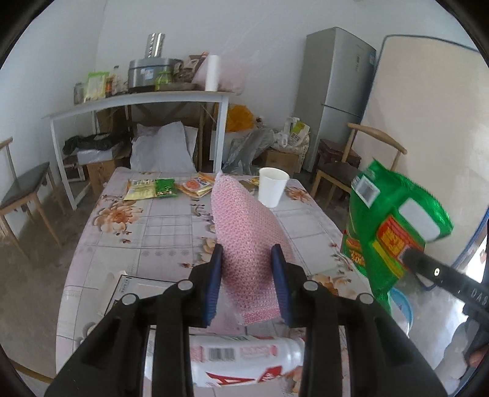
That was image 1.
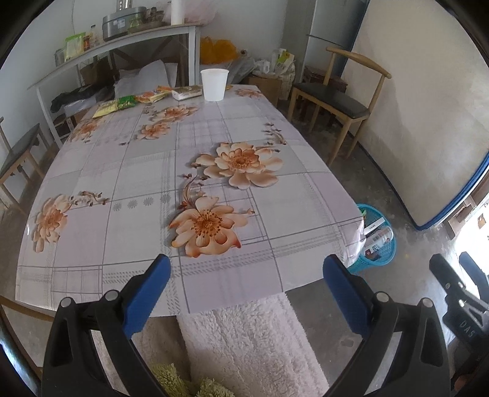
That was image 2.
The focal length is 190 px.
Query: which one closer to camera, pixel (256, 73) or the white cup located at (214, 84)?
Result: The white cup located at (214, 84) is nearer.
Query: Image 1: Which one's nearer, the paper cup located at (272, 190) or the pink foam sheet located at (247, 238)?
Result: That's the pink foam sheet.
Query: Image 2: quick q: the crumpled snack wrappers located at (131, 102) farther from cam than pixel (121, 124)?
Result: yes
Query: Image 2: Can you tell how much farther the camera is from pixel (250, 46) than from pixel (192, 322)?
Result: That's about 1.36m.
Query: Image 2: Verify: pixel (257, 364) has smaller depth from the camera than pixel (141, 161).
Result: yes
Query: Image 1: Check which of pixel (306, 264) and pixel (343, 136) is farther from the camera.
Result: That would be pixel (343, 136).
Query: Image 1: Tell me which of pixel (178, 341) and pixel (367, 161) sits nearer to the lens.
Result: Pixel (178, 341) is nearer.
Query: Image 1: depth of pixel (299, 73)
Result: Depth: 1.73m.
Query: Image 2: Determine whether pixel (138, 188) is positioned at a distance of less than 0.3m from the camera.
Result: yes
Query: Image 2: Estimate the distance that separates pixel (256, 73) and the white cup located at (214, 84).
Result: approx 1.16m
